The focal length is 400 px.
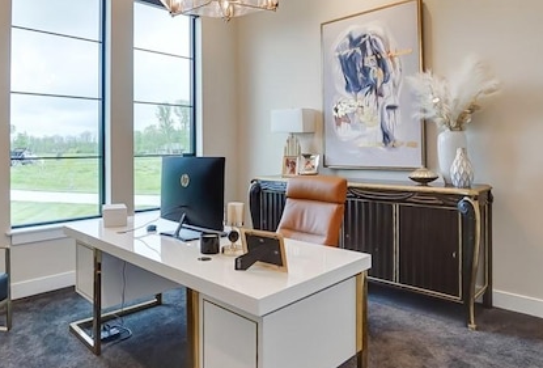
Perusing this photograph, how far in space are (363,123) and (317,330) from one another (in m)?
2.61

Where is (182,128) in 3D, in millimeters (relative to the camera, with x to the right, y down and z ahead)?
(-1095, -672, 4674)

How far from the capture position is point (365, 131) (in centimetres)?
400

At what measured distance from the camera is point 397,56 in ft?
12.3

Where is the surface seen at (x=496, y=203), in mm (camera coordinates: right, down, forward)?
(1752, 141, 3463)

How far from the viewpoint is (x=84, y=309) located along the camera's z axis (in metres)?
3.09

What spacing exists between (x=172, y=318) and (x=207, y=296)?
1.49 meters

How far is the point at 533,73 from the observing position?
10.6 ft

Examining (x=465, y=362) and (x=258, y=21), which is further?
(x=258, y=21)

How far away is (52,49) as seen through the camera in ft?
11.3

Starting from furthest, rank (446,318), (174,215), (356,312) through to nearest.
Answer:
(446,318)
(174,215)
(356,312)

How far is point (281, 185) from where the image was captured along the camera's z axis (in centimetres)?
392

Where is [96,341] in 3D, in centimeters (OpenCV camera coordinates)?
(-111, 99, 243)

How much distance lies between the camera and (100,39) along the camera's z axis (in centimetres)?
375

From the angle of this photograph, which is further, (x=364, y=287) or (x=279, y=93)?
(x=279, y=93)

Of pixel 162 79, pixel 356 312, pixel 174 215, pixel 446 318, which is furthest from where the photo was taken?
pixel 162 79

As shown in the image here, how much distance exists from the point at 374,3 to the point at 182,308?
330 centimetres

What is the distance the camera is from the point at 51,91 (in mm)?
3456

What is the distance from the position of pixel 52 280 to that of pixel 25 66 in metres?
1.99

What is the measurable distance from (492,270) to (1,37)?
4482mm

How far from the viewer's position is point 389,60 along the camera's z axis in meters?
3.80

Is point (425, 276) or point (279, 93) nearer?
point (425, 276)

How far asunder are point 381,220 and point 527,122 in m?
1.29
